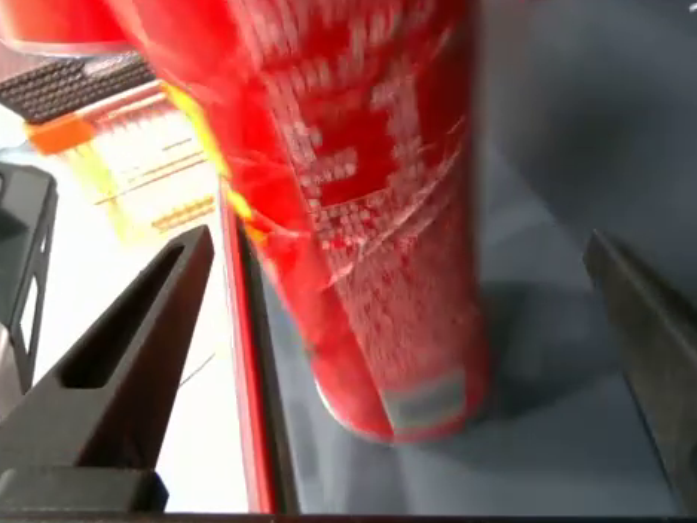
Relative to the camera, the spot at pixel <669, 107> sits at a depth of 26.0 centimeters.
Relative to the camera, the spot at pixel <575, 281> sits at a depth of 20.5 centimeters.
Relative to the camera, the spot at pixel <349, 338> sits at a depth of 11.9 centimeters.
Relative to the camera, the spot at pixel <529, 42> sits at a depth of 32.6 centimeters.
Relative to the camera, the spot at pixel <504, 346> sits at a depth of 19.3 centimeters.
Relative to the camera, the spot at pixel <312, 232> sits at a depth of 9.5 centimeters.
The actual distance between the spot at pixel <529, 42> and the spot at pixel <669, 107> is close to 10.7 centimeters.
